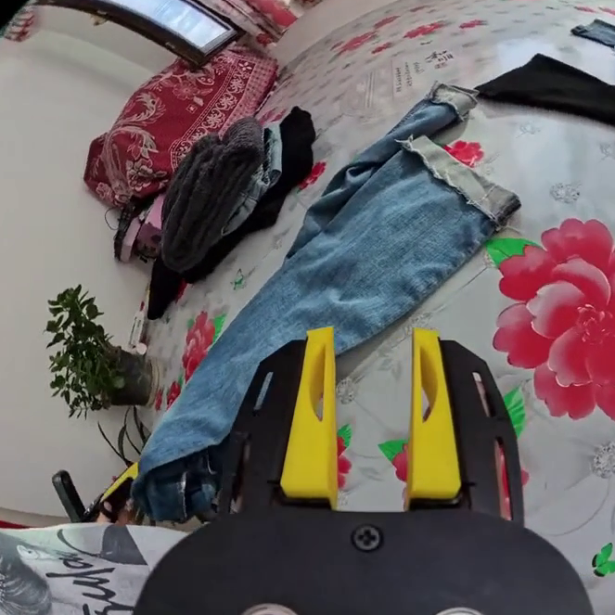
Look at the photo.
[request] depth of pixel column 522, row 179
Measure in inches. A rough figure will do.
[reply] ~12 inches
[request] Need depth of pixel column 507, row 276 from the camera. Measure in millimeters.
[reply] ~294 millimeters
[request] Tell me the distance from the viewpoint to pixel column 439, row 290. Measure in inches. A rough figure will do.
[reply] ~14 inches
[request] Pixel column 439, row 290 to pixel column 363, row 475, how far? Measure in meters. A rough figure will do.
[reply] ~0.32 meters
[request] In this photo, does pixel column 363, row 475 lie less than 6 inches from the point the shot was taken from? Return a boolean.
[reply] False
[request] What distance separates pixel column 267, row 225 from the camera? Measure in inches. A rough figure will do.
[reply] ~32 inches
